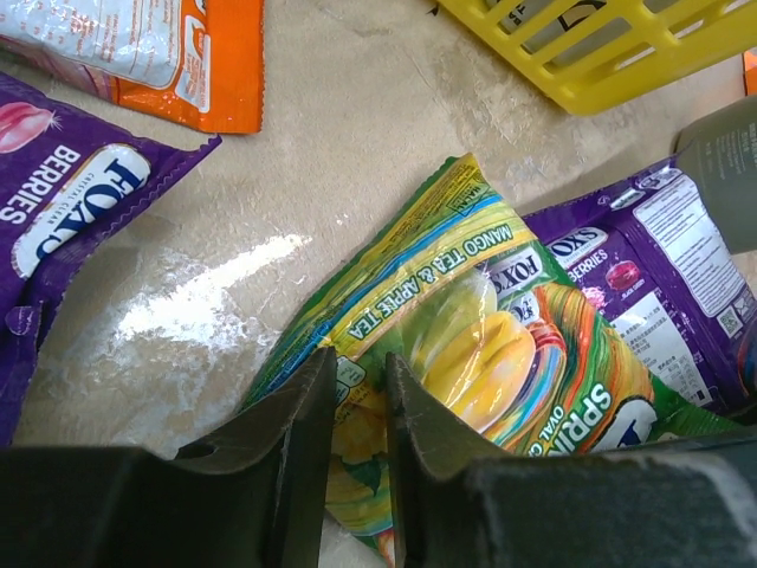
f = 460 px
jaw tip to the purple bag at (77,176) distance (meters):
0.092
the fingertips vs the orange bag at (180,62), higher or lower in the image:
lower
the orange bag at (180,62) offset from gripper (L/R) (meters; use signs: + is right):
-0.057
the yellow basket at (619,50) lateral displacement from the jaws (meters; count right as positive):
0.104
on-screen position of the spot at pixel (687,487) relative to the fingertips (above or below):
below
